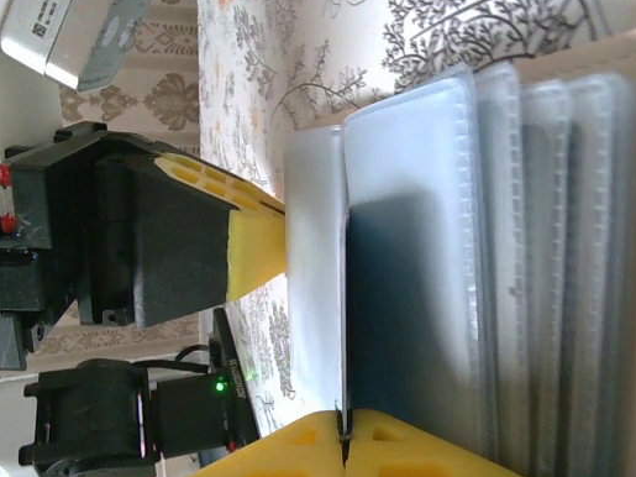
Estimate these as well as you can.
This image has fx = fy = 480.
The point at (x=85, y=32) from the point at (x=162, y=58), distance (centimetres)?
approx 44.3cm
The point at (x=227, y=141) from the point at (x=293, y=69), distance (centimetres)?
approx 17.8cm
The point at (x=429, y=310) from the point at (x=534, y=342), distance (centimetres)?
approx 2.2cm
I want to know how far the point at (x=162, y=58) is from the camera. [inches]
21.6in, roughly.
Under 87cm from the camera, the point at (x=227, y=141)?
yes
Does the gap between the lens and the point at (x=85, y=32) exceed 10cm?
yes
